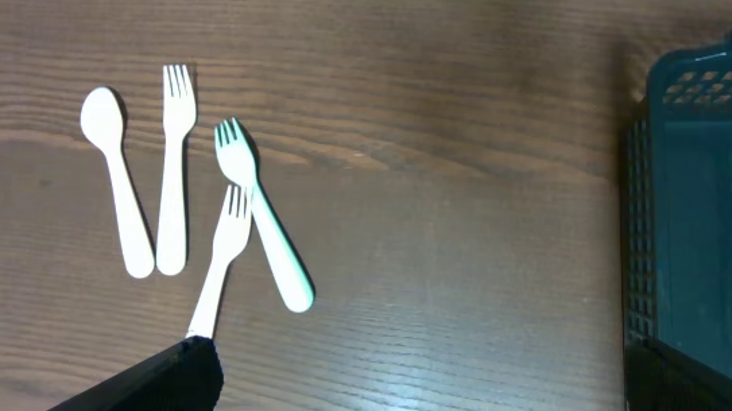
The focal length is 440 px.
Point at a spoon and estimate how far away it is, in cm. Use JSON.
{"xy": [100, 109], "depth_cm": 35.4}
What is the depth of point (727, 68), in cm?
23.5
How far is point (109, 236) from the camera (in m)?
0.345
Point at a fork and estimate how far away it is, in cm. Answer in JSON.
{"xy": [235, 156], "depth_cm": 33.7}
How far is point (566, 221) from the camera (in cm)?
31.4
